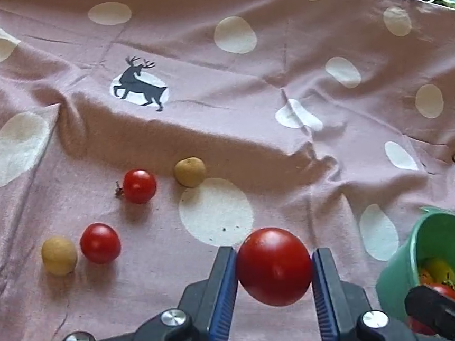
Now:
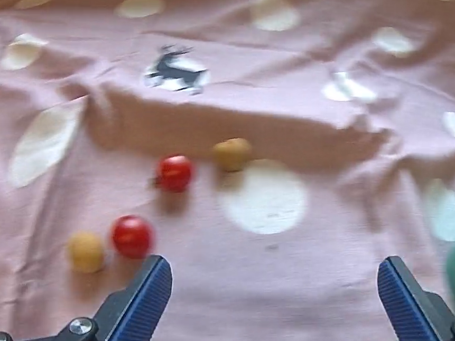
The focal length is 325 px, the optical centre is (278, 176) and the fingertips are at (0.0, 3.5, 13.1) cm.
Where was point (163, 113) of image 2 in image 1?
[130, 128]
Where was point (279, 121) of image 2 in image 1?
[233, 143]
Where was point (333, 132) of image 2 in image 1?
[281, 157]
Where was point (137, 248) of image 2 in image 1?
[104, 254]
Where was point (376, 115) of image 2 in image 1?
[322, 143]
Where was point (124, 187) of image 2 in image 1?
[90, 195]
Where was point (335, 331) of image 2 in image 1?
[278, 335]
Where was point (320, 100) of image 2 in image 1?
[271, 125]
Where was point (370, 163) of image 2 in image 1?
[313, 187]
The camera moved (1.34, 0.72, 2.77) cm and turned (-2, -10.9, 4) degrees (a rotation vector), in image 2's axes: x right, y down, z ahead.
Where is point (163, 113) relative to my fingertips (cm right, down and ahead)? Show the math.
Same point in image 1: (130, 128)
Lens distortion: too large to triangulate
Depth ≈ 24.8 cm
Right of the camera ≈ -9.3 cm
Down from the camera ≈ -5.1 cm
Offset = (right, down, depth) - fingertips = (-9.3, -5.1, 24.8) - (0.0, 3.5, 13.1) = (-9.3, -8.6, 11.7) cm
Between the fingers? no
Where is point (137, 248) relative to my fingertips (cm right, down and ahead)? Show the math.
Same point in image 1: (104, 254)
Lens distortion: too large to triangulate
Depth ≈ 18.3 cm
Right of the camera ≈ -8.7 cm
Down from the camera ≈ 4.5 cm
Offset = (right, down, depth) - fingertips = (-8.7, 4.5, 18.3) - (0.0, 3.5, 13.1) = (-8.7, 1.0, 5.2) cm
Between the fingers? no
